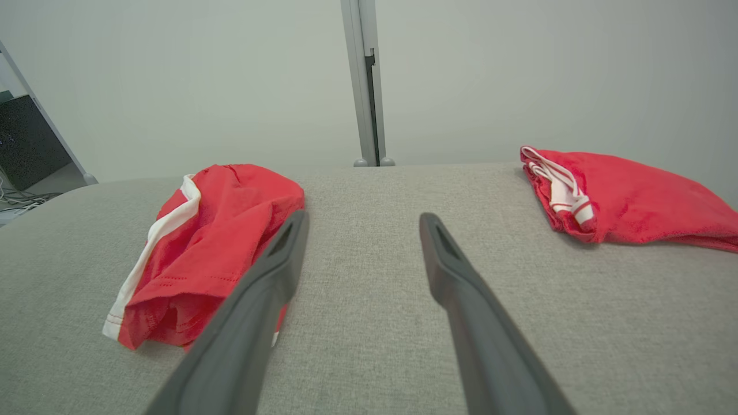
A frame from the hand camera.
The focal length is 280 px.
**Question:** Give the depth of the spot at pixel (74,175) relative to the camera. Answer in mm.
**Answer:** Around 1609 millimetres

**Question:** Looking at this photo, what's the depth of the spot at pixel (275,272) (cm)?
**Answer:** Around 7.7 centimetres

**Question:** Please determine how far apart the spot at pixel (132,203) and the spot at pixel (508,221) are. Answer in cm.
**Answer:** Around 52.4 centimetres

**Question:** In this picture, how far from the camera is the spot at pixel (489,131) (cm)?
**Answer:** Around 64.6 centimetres

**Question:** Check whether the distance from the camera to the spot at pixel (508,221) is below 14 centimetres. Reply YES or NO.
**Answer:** NO

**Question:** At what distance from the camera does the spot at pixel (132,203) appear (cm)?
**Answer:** Around 42.3 centimetres

